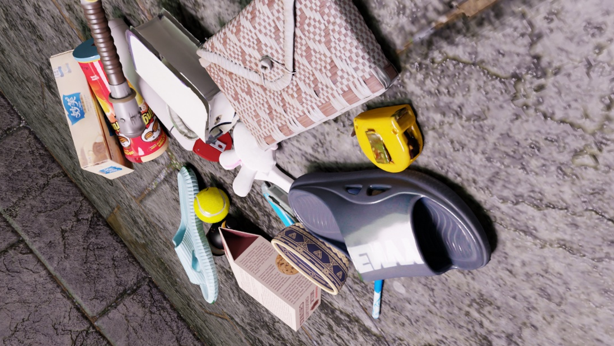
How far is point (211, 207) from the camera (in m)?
0.902
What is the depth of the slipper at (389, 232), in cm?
54.4
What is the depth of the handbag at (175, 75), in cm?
67.7
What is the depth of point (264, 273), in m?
0.883
